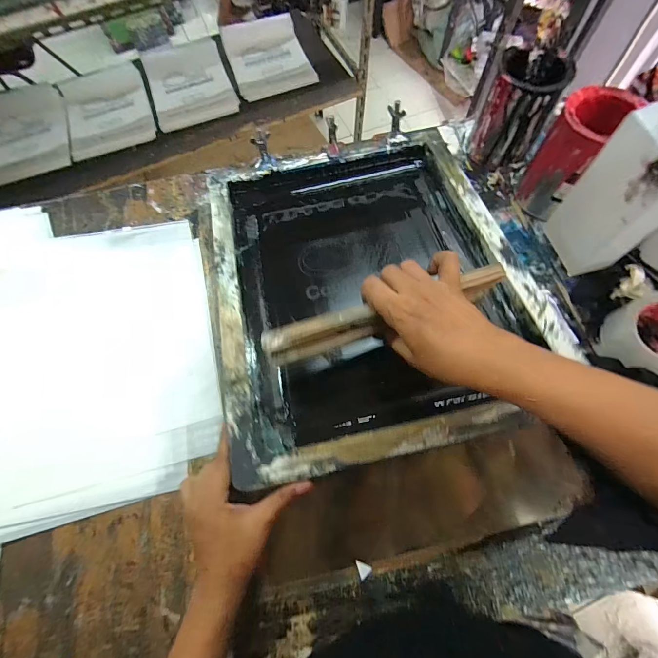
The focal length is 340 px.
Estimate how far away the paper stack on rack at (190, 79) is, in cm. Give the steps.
Endpoints: (152, 98), (229, 77)
True span ≈ 29.7 cm
Span in the image = √((229 − 152)² + (98 − 77)²) = 80 px
Depth = focal length × true span / span in the image = 340 × 29.7 / 80 = 126.2 cm
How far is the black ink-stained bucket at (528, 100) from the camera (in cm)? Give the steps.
Endpoints: (544, 50), (496, 169)
True span ≈ 20.8 cm
Span in the image = √((544 − 496)² + (169 − 50)²) = 128 px
Depth = focal length × true span / span in the image = 340 × 20.8 / 128 = 55.2 cm
